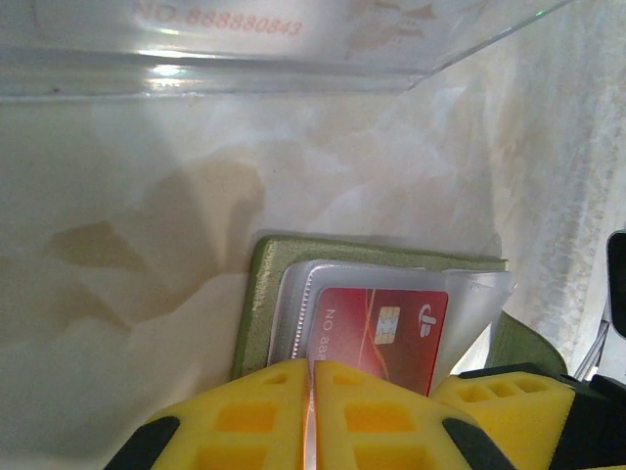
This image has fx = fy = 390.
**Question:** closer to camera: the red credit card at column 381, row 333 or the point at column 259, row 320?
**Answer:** the point at column 259, row 320

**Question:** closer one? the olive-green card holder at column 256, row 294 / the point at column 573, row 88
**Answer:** the olive-green card holder at column 256, row 294

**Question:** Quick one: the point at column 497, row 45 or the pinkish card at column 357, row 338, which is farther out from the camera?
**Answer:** the point at column 497, row 45

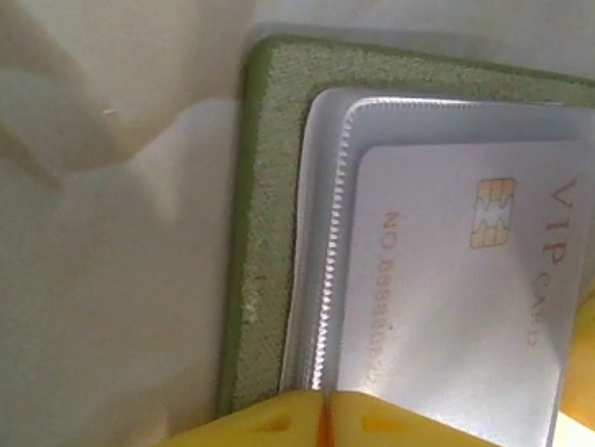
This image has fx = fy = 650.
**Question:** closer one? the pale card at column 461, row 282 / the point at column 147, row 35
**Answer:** the point at column 147, row 35

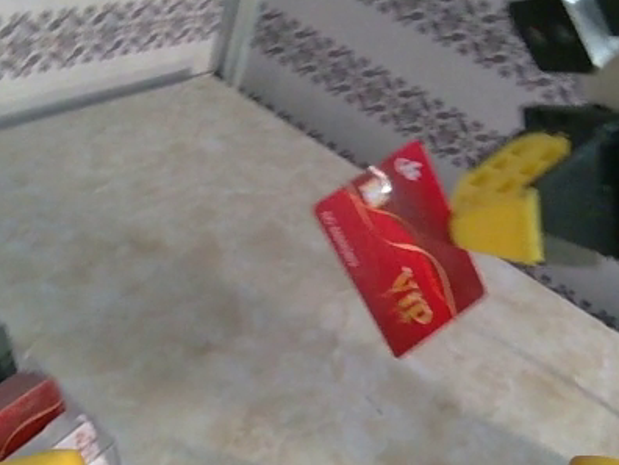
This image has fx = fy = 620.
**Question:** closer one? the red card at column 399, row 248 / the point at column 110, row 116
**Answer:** the red card at column 399, row 248

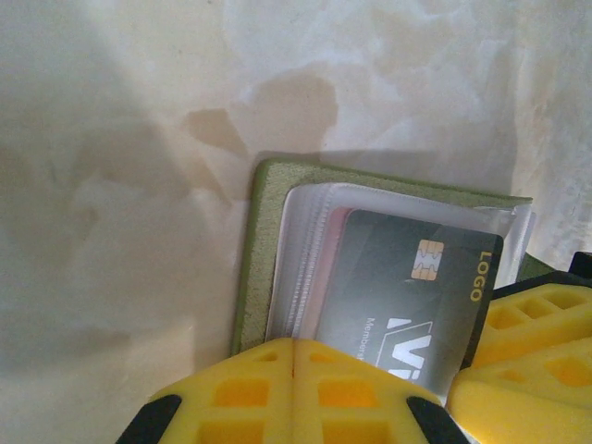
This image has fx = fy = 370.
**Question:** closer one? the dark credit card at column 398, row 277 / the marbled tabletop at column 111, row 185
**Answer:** the marbled tabletop

